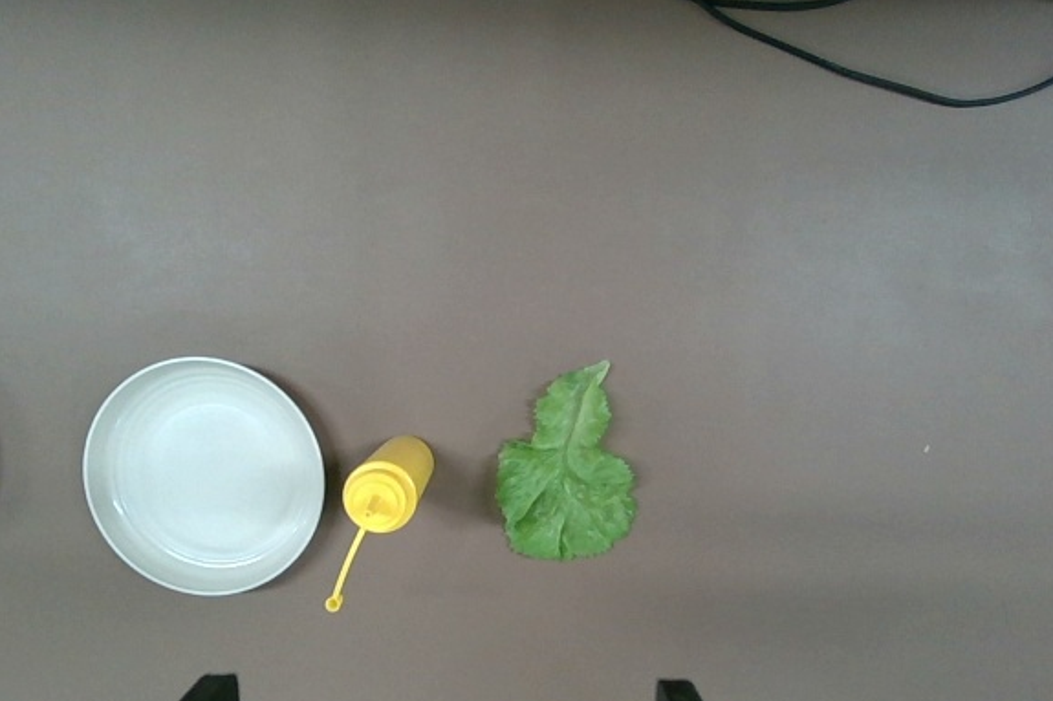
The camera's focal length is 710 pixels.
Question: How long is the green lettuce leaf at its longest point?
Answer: 143mm end to end.

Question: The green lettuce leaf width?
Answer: It's about 96mm across.

